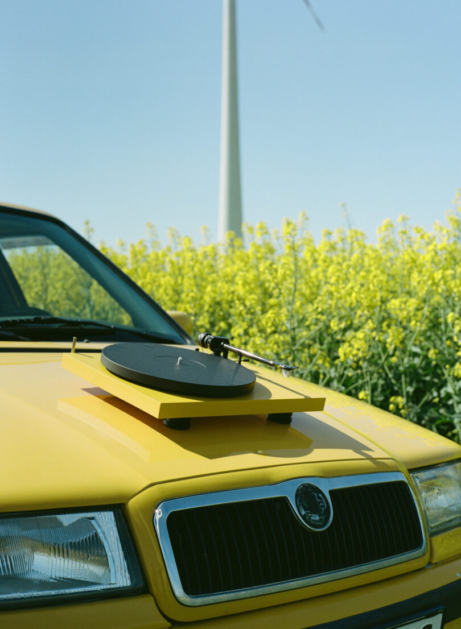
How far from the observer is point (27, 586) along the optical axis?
104 cm

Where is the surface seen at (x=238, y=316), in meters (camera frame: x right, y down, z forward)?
(0.09, 0.02, 6.35)

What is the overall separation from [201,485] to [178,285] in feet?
20.3

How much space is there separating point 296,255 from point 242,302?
2.64 feet

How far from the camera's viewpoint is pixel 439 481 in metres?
1.67

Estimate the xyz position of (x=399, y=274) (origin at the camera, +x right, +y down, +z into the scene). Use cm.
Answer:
(173, -40, 611)

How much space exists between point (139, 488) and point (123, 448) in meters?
0.13

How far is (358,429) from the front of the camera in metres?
1.79

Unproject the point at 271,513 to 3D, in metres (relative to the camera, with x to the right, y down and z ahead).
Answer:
(0.09, 0.43, 1.28)

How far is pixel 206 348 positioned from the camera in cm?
232

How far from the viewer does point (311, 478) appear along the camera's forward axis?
4.46ft

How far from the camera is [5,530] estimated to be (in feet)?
3.48

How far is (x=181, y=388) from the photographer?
4.76ft

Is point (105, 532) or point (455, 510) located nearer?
point (105, 532)

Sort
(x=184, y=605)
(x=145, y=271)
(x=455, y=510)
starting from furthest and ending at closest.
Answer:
1. (x=145, y=271)
2. (x=455, y=510)
3. (x=184, y=605)

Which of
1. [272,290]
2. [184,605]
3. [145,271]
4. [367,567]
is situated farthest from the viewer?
[145,271]

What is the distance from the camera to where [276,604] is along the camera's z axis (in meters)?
1.21

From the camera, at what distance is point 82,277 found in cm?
288

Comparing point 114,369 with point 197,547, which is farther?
point 114,369

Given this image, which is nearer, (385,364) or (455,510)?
(455,510)

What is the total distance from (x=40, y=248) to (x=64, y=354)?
122 cm

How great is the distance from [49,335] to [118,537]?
1188mm

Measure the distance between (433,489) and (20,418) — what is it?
110 cm
